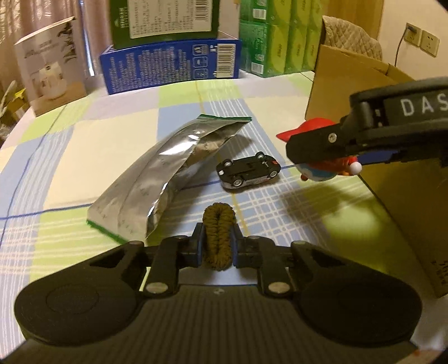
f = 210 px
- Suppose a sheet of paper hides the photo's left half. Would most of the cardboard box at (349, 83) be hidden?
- No.
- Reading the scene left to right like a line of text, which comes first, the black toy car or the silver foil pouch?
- The silver foil pouch.
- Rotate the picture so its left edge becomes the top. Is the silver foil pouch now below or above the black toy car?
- Above.
